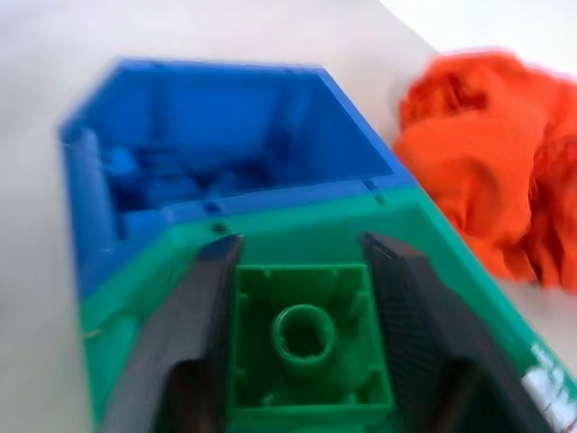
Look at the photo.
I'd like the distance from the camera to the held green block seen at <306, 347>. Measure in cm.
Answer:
8.3
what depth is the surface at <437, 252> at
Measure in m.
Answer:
0.174
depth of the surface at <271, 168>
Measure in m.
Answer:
0.274
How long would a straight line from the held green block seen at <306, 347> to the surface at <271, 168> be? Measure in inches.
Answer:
8.0
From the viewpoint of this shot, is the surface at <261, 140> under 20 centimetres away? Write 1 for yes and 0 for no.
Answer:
0
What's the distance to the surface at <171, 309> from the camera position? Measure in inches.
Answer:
2.5
